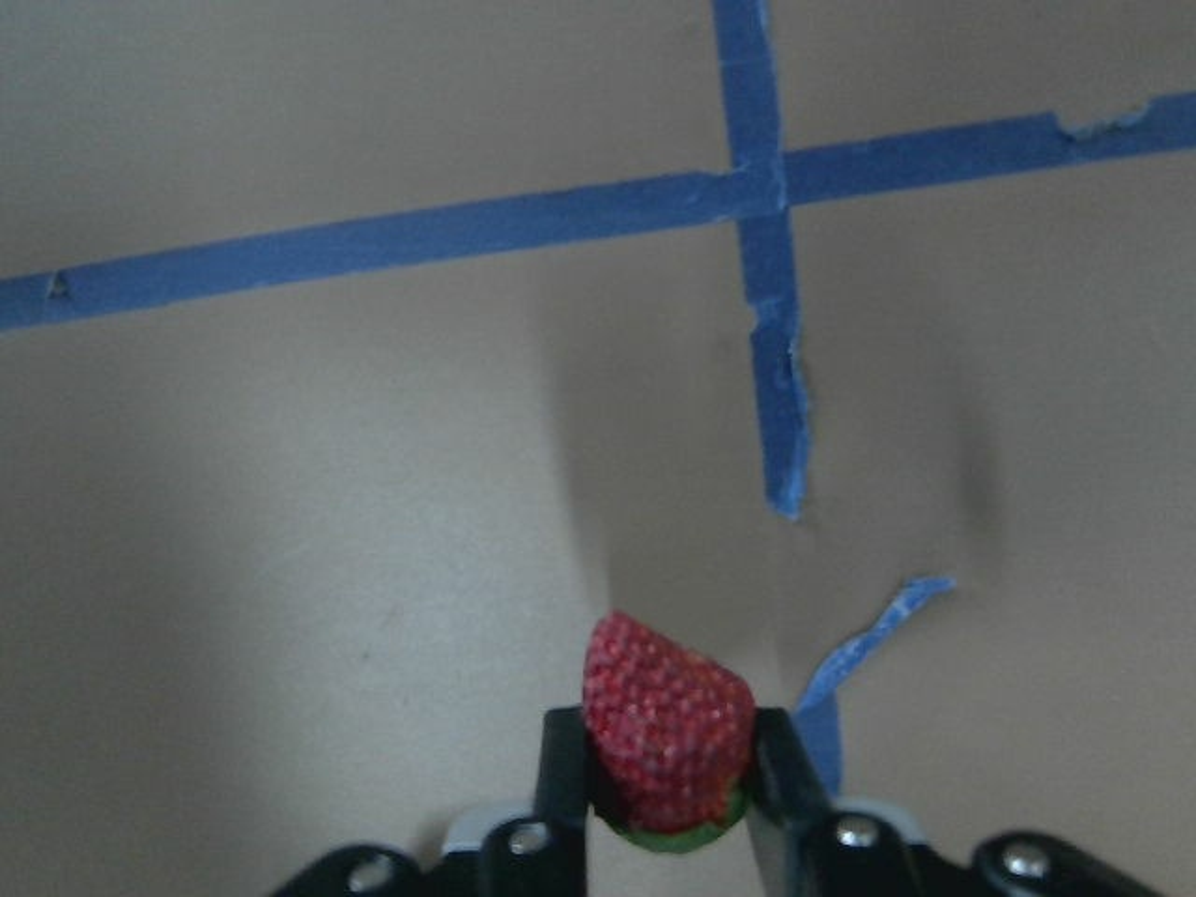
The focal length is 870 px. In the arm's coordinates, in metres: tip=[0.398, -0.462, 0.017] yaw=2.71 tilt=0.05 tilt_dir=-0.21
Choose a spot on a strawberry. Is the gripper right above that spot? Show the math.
Strawberry: pixel (669, 718)
Going straight down, the gripper lands at: (666, 764)
Gap right in the picture ≈ 0.000 m
Gap up in the picture ≈ 0.019 m
Picture right, in the arm's axes = (cos(yaw), sin(yaw)) = (cos(2.71), sin(2.71)) = (-0.908, 0.418)
Picture up, in the arm's axes = (-sin(yaw), cos(yaw)) = (-0.418, -0.908)
Move = gap right · picture right + gap up · picture up = 0.000 · (-0.908, 0.418) + 0.019 · (-0.418, -0.908) = (-0.008, -0.017) m
Target = tip + move = (0.398, -0.462) + (-0.008, -0.017) = (0.390, -0.479) m
Length of the move = √((-0.008)² + (-0.017)²) = 0.019 m
Lined up (within 0.02 m)? 0.019 < 0.02, so yes
